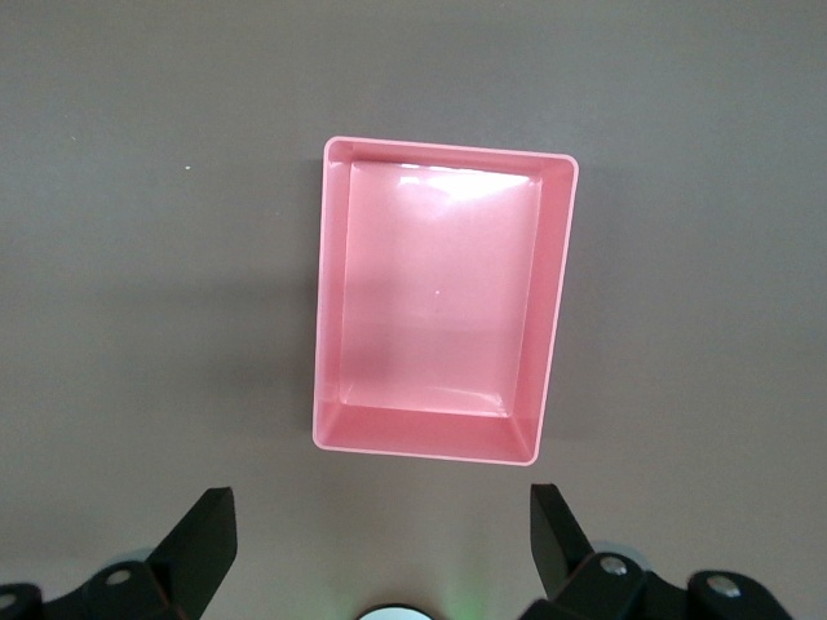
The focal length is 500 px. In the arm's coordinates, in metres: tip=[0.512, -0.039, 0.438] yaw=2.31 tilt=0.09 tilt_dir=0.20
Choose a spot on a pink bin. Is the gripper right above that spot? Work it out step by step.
Pink bin: pixel (439, 297)
Going straight down, the gripper lands at: (421, 290)
Gap right in the picture ≈ 0.022 m
Gap up in the picture ≈ -0.009 m
Picture right, in the arm's axes = (cos(yaw), sin(yaw)) = (cos(2.31), sin(2.31)) = (-0.674, 0.739)
Picture up, in the arm's axes = (-sin(yaw), cos(yaw)) = (-0.739, -0.674)
Move = gap right · picture right + gap up · picture up = 0.022 · (-0.674, 0.739) + (-0.009) · (-0.739, -0.674) = (-0.008, 0.022) m
New position = tip + move = (0.512, -0.039) + (-0.008, 0.022) = (0.504, -0.017) m
Length of the move = √((-0.008)² + 0.022²) = 0.023 m
Lined up (within 0.02 m)? 0.023 ≥ 0.02, so no
